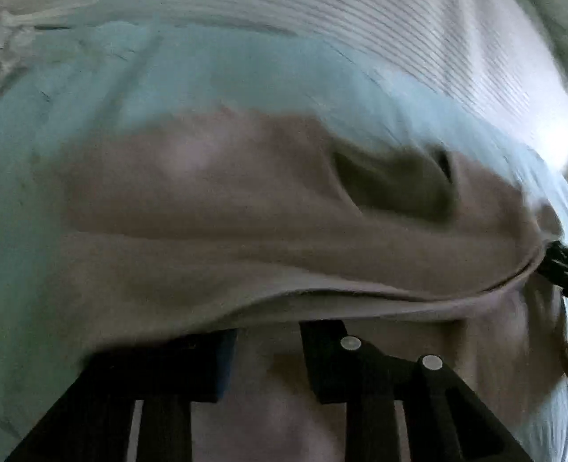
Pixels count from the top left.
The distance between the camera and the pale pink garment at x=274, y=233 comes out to 6.5 inches.
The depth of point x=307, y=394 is 5.0 inches.
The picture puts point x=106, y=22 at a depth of 7.8 inches.
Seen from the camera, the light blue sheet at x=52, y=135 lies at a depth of 5.6 inches.
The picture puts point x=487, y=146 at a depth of 13.1 inches.
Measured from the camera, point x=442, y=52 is 11.2 inches away.
